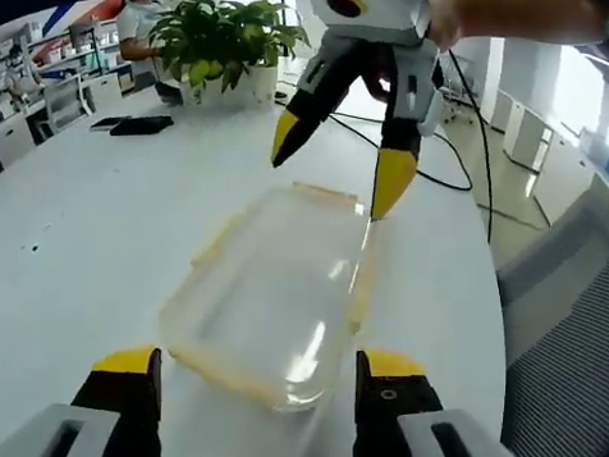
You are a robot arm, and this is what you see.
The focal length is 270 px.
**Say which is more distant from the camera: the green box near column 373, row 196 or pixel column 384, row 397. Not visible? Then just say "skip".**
skip

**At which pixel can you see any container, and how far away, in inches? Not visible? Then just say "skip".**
column 271, row 295, 9.5 inches

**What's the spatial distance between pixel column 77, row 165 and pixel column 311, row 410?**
23.9 inches

